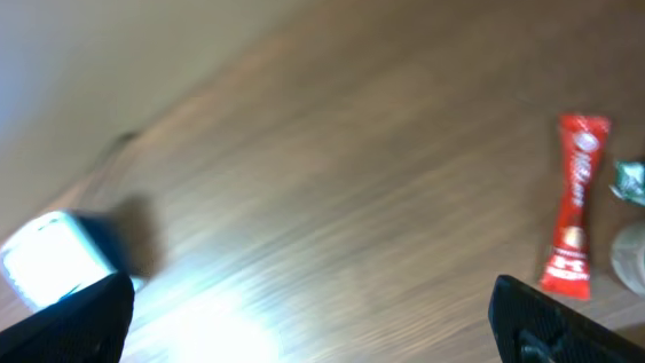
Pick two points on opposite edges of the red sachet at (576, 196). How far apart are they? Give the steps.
True size: about 16.3 cm
Edges: (565, 295), (585, 116)
Size in pixels = sqrt((585 - 565)^2 + (295 - 116)^2) = 180 px
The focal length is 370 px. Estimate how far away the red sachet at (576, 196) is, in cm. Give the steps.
Depth = focal length * true size / size in pixels = 370 * 16.3 / 180 = 33.5 cm
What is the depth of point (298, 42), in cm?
46.8
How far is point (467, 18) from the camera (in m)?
0.404
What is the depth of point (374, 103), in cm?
42.0
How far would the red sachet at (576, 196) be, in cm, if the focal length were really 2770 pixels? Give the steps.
Depth = focal length * true size / size in pixels = 2770 * 16.3 / 180 = 250.8 cm
